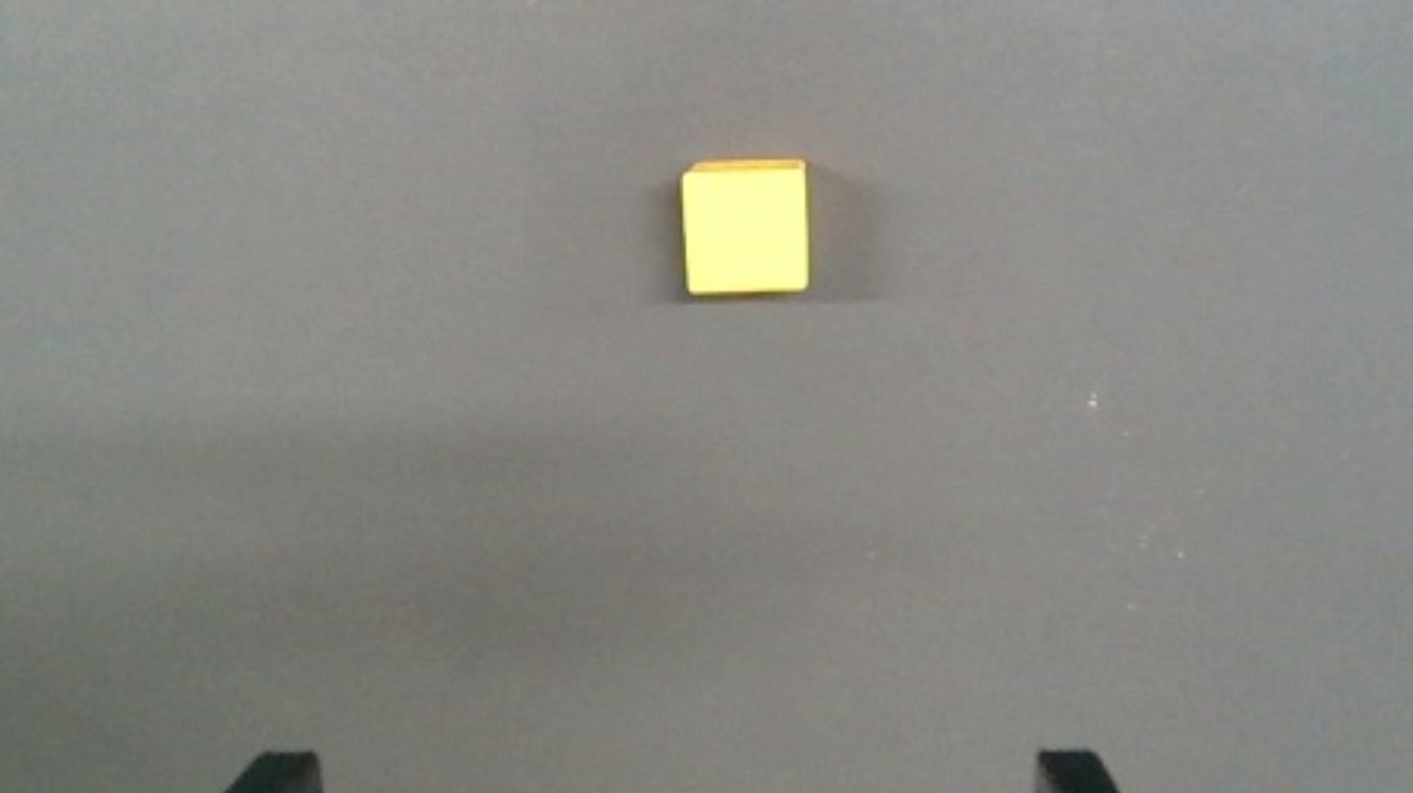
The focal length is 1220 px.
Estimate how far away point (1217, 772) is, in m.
0.599
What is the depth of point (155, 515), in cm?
59.7
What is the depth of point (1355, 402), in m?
0.554
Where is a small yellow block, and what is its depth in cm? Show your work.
Pixel: (744, 205)
Opposite edges: (744, 161), (744, 293)
Size in the image = 293 - 161 = 132 px
Real size ~ 5.4 cm
Distance = focal length * real size / size in the image = 1220 * 5.4 / 132 = 49.9 cm
